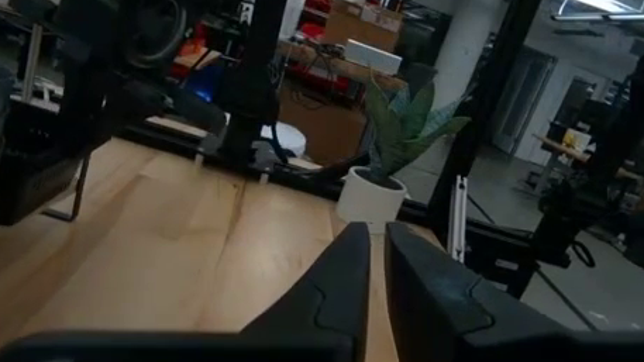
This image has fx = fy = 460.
I wonder if pixel (446, 247) is further away from the camera than pixel (330, 302). Return a boolean.
True

what's the gap in depth from pixel (317, 179) to pixel (347, 141)
Answer in a sentence.
Pixel (347, 141) is 179.8 centimeters farther back.

How far is pixel (347, 141) from pixel (66, 290)? Answer in a sentence.
I'd say 226.5 centimeters.

Please report the distance between the lens and pixel (66, 290). Tell me briefly.
Close to 38.1 centimeters.

Depth to pixel (193, 151), please. Tell me briefly.
75.4 centimeters.

If you measured straight from pixel (309, 210) to pixel (193, 151) with a ruler, what would you get? Tell me briefly.
Close to 21.5 centimeters.

how far apart pixel (446, 247) and pixel (330, 302)
Tell me briefly.
Around 73.5 centimeters.

Work out how far pixel (309, 210) is from the camera's viewpoint. Answer in a sentence.
The depth is 72.0 centimeters.

